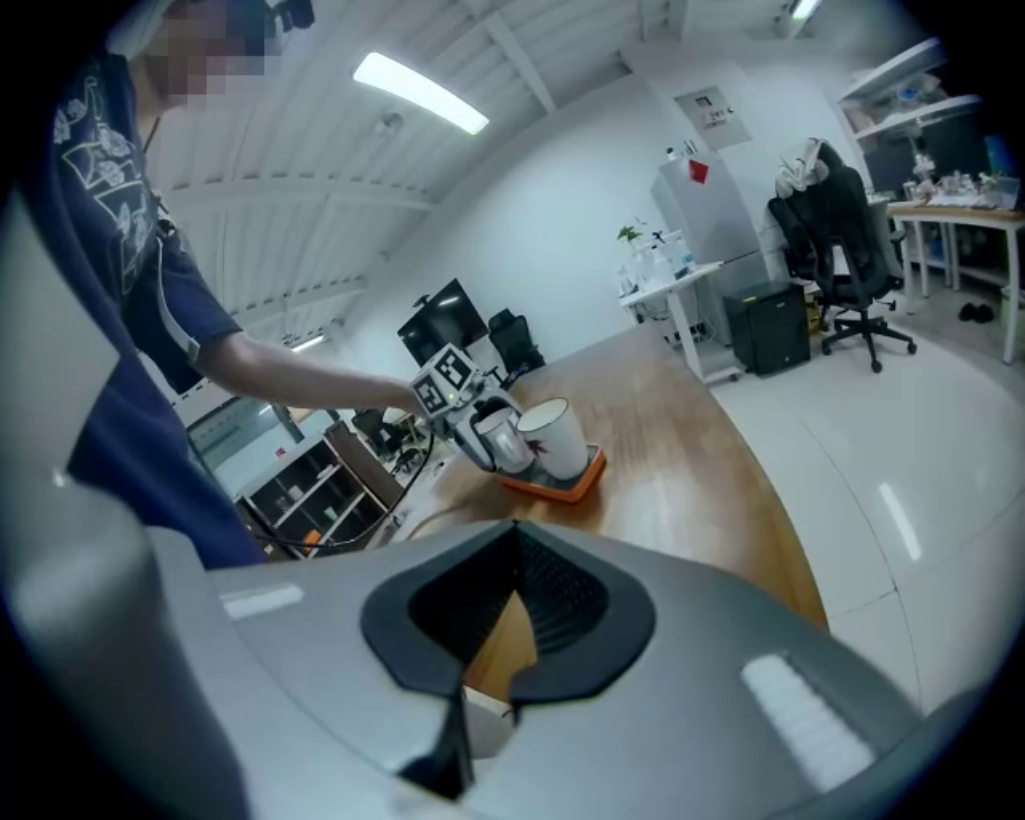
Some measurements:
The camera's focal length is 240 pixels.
The true width of the plain white cup seen at (550, 428) is 6.1 cm.
Seen from the camera, the plain white cup seen at (550, 428) lies at a depth of 26.7 cm.
The object referred to as the plain white cup seen at (550, 428) is roughly 10.1 cm long.
